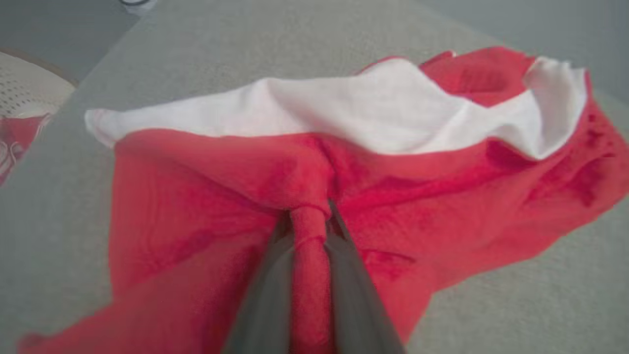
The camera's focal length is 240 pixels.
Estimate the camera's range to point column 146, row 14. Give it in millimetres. 153
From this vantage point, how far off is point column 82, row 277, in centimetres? 10.2
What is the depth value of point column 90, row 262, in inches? 4.1
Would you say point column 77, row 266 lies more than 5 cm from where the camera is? Yes
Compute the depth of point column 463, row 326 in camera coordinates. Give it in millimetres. 117
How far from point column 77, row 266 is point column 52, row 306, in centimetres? 1.9
